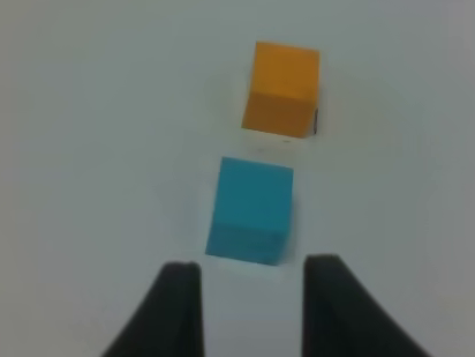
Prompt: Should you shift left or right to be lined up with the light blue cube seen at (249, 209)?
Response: Right

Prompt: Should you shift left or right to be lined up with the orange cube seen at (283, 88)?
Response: Right

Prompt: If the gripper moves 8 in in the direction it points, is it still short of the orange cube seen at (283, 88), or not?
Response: Yes

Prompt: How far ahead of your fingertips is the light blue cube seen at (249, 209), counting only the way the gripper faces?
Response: 215 mm

